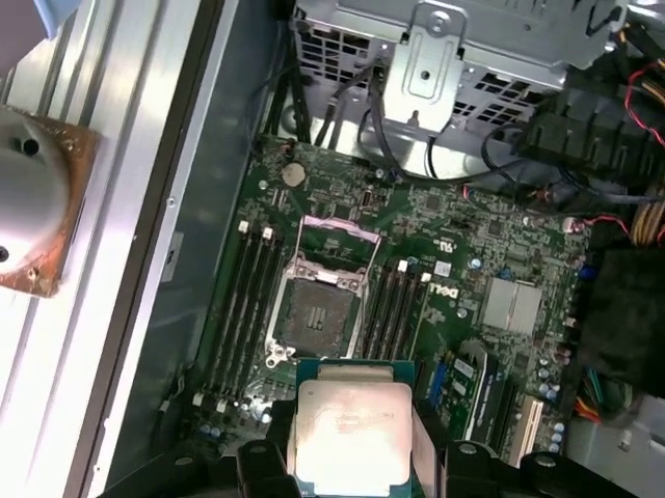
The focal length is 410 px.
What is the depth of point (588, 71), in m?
0.280
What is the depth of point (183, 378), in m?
0.336
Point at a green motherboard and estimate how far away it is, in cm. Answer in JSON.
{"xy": [347, 264], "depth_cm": 35.6}
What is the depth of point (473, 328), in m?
0.355
